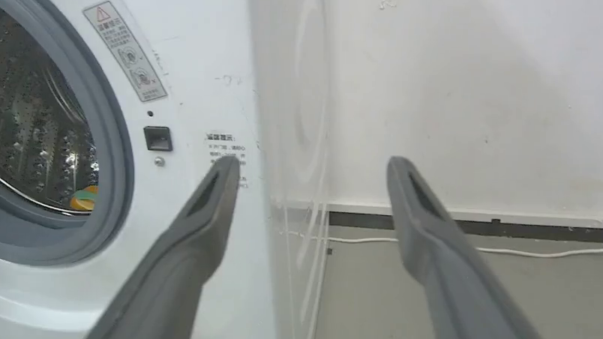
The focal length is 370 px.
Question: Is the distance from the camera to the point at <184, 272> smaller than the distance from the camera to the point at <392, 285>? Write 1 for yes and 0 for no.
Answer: 1

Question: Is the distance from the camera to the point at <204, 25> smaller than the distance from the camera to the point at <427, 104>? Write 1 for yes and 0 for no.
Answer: 1

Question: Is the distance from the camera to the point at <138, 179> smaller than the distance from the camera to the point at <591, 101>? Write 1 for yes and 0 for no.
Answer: 1

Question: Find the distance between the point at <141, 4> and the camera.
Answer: Estimated at 23.9 centimetres.

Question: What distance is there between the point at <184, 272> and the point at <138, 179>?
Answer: Roughly 29.0 centimetres in a straight line.

